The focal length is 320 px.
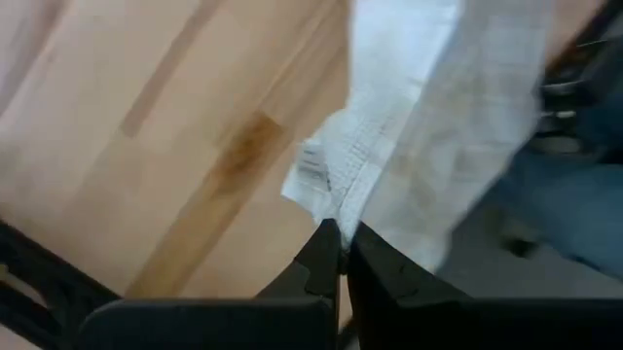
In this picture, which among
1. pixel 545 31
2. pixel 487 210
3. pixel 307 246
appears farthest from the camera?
pixel 487 210

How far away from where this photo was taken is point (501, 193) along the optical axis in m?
0.56

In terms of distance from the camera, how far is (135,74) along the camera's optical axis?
28.4 centimetres

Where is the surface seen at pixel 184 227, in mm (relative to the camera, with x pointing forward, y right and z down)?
(301, -124, 47)

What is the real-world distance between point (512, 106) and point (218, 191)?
0.914ft

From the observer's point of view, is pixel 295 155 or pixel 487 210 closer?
pixel 295 155

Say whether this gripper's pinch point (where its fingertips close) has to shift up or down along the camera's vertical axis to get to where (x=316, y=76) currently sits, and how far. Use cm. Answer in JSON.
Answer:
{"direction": "up", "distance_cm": 11.1}

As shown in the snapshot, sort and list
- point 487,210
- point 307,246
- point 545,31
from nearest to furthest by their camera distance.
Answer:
point 307,246 < point 545,31 < point 487,210

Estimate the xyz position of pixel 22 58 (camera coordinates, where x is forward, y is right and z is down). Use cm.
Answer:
(28.0, -26.2, -10.7)

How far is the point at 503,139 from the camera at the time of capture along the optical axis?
0.28 m

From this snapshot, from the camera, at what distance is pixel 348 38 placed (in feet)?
0.92

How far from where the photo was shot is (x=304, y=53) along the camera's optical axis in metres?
0.28

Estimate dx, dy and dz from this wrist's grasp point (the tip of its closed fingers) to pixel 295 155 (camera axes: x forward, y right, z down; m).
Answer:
(0.185, -0.028, -0.040)

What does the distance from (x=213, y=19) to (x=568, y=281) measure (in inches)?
55.37

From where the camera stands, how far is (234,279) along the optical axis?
30.7 cm

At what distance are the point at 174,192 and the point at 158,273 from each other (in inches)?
3.27

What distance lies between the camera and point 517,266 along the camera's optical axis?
1122 millimetres

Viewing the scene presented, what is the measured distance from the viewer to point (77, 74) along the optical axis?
0.28 meters

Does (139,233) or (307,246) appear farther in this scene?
(139,233)

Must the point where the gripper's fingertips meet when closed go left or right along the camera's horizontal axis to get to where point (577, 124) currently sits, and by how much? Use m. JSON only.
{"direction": "right", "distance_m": 0.217}

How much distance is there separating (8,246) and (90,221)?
0.07m

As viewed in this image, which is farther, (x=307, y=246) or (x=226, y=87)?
(x=226, y=87)

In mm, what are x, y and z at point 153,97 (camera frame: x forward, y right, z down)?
(287, -148, -74)

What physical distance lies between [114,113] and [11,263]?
0.546 feet

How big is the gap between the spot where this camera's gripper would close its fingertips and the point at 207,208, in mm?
221

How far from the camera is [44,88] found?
0.931 ft

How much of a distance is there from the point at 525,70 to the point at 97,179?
15.86 inches
